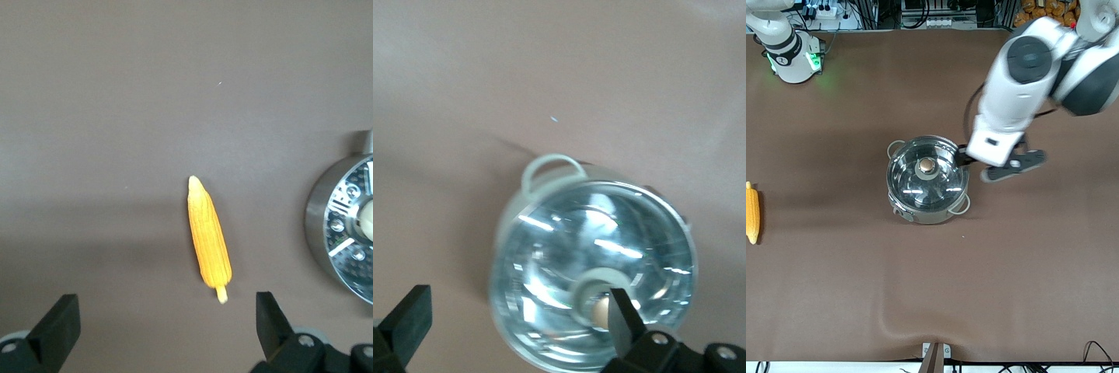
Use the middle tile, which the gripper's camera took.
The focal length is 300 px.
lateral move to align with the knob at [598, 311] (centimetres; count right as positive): 6.8
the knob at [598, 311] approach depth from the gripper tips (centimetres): 12.1
